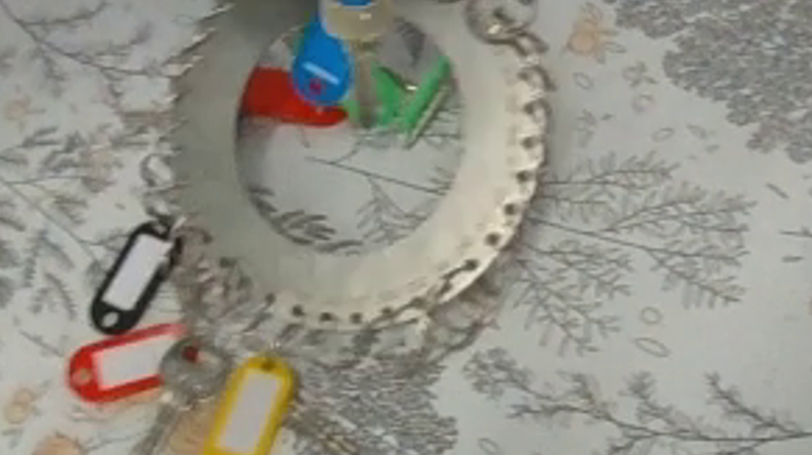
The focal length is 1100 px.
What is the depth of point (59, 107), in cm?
46.0
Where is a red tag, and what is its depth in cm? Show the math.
Location: (118, 367)
Edges: (71, 383), (167, 351)
Apparent span = sqrt((167 - 71)**2 + (383 - 351)**2) = 101 px
Real span ~ 3.6 cm
Distance from the camera = focal length * real span / apparent span = 1100 * 3.6 / 101 = 39.2 cm
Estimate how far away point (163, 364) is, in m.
0.398
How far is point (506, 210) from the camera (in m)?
0.368
